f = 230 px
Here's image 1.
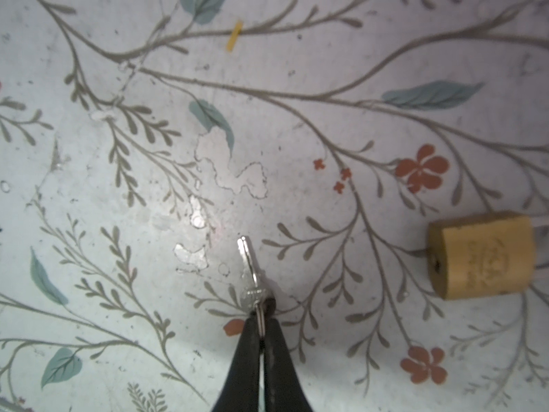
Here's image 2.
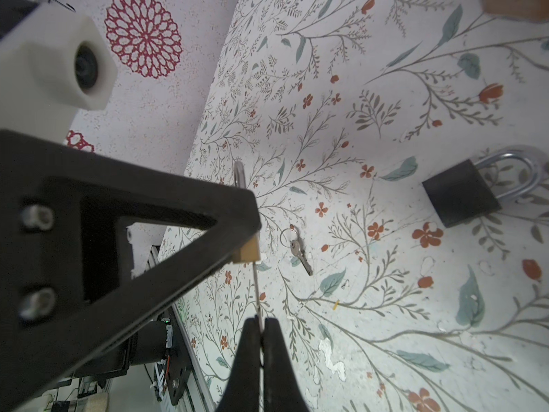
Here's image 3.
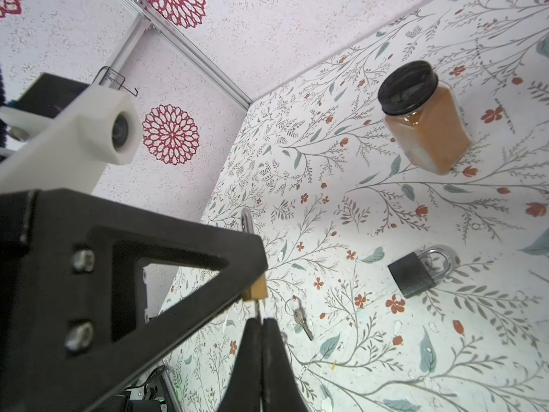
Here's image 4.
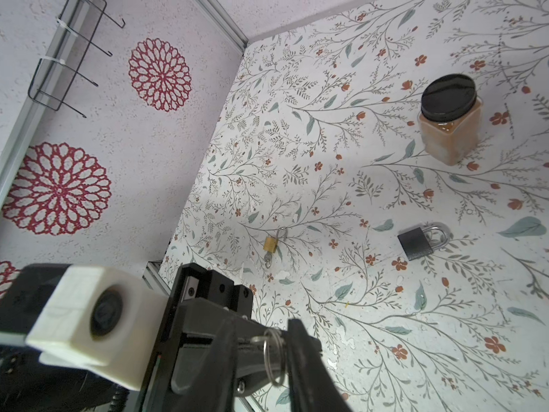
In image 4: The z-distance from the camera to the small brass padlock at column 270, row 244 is 431 millimeters.
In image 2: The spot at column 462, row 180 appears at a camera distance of 146 millimeters.
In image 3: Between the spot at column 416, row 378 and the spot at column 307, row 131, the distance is 384 millimeters.
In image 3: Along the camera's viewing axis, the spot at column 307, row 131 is 463 millimeters out.
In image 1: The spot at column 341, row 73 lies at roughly 75 millimeters from the camera.
